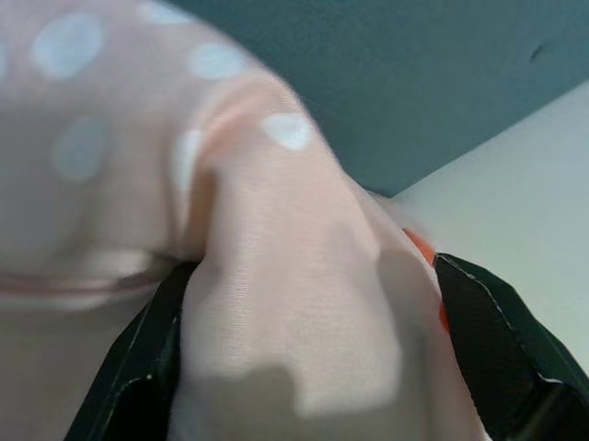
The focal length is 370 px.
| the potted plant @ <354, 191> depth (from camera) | can't see any potted plant |
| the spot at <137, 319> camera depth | 7.5 cm |
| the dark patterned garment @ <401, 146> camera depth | dark patterned garment not visible |
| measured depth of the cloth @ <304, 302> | 8.2 cm |
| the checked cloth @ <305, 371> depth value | not in this picture |
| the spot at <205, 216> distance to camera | 7.9 cm |
